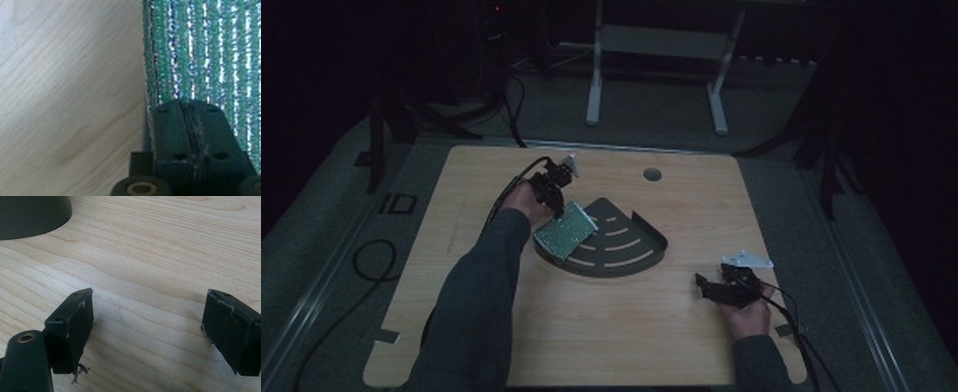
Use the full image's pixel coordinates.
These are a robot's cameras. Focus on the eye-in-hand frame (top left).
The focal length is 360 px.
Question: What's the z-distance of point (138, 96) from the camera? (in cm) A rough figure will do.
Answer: About 16 centimetres

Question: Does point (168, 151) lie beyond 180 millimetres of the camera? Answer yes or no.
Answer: No

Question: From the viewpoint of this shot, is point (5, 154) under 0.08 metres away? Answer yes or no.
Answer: No

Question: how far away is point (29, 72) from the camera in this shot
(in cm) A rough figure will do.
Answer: About 16 centimetres

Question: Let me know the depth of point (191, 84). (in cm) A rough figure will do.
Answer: About 14 centimetres

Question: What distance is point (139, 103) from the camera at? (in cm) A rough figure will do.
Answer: About 16 centimetres

